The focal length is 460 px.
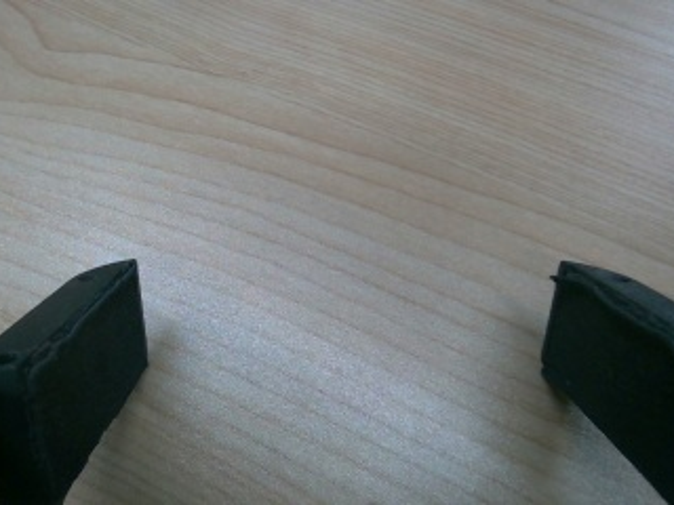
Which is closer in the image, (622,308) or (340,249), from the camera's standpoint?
(622,308)

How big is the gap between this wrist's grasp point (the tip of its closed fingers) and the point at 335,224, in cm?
1.5

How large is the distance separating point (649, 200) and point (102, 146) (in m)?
0.15

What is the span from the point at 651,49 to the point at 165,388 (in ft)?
0.58

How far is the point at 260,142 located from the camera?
0.422 feet

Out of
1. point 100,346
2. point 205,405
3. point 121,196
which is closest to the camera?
point 100,346

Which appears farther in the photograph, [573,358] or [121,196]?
[121,196]

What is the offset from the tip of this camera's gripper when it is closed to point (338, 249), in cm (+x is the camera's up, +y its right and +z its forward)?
(0.7, -0.1, 0.3)

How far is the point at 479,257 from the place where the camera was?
11.7 cm

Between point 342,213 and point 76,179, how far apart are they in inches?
2.86

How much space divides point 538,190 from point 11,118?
0.496 ft

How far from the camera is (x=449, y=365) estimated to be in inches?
4.11

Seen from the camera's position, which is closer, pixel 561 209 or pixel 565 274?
pixel 565 274

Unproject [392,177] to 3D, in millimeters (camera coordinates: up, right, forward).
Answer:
(20, 15, 126)

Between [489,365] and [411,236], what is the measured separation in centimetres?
3.5

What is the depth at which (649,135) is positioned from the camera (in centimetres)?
13.7

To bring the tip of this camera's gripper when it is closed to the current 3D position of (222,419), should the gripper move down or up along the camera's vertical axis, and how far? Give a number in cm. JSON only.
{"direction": "down", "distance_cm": 2.9}

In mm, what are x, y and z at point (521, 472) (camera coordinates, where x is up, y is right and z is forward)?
(-45, 37, 96)

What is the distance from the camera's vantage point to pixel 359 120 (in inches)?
5.27

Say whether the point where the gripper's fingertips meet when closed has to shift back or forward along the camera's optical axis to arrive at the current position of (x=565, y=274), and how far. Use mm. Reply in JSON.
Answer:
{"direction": "back", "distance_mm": 30}

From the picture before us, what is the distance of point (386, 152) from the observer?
129mm

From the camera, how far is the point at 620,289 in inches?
2.92

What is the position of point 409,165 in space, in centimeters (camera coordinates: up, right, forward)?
(2.4, 2.0, 12.8)

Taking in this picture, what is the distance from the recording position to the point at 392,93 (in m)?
0.14

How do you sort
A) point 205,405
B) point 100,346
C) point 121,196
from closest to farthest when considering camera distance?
1. point 100,346
2. point 205,405
3. point 121,196

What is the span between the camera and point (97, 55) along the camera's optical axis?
14.0cm
